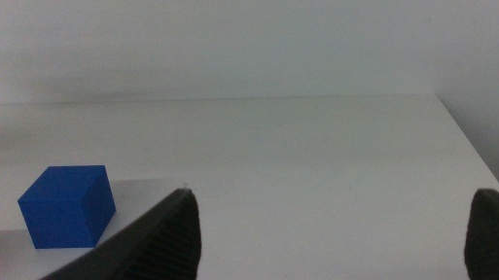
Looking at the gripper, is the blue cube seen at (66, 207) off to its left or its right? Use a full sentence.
To grasp the blue cube seen at (66, 207), the jaws have to slide left.
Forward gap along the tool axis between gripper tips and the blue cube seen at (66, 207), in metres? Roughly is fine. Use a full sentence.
Along where the gripper points, the separation between its tips and the blue cube seen at (66, 207) is 0.20 m.
